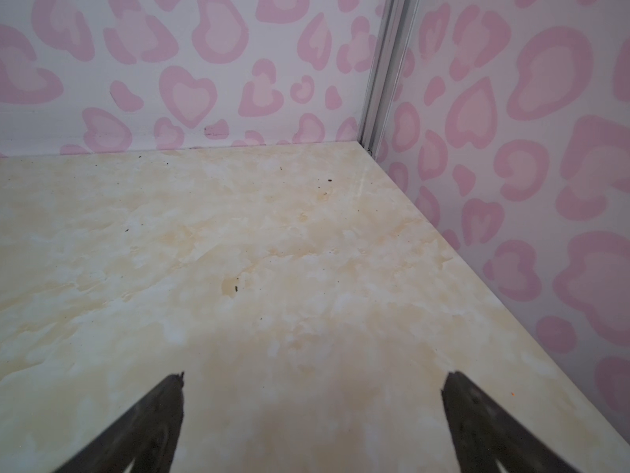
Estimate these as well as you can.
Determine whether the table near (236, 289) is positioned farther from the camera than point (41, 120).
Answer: Nope
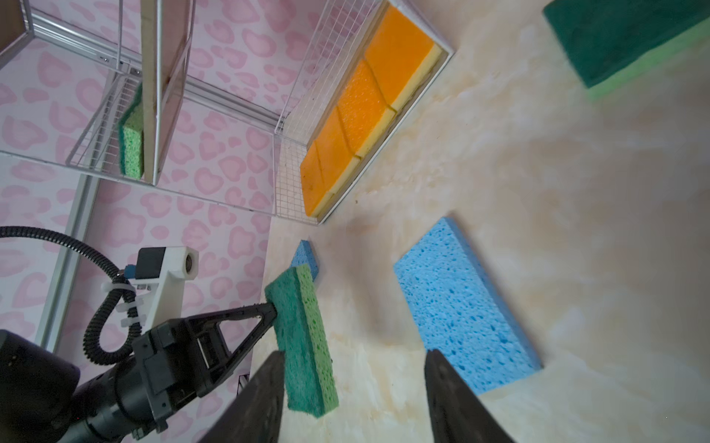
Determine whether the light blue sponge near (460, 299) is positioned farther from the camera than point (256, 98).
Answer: Nope
